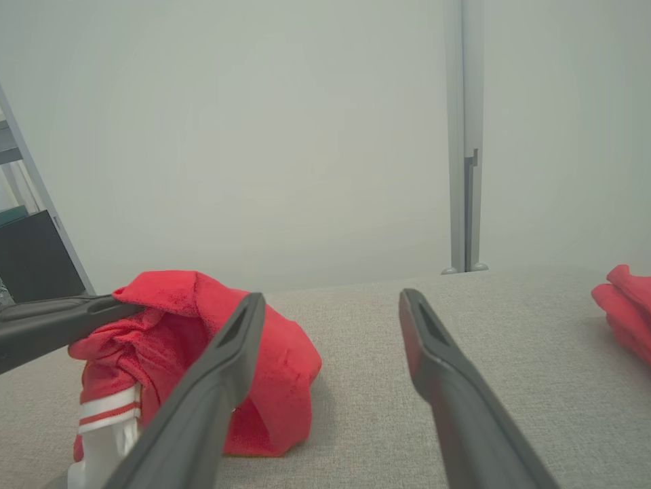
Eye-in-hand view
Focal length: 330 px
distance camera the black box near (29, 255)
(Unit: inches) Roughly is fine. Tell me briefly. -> I'd estimate 59 inches.
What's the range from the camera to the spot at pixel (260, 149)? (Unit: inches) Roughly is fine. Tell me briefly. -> The spot at pixel (260, 149) sits about 29 inches away.
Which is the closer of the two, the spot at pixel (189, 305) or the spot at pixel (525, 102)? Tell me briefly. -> the spot at pixel (189, 305)
